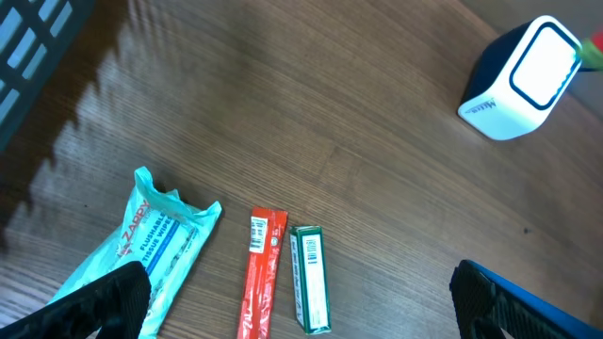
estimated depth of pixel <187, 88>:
29.1cm
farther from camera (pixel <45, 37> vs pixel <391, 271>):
pixel <391, 271>
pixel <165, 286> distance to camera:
24.4cm
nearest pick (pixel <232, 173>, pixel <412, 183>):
pixel <232, 173>
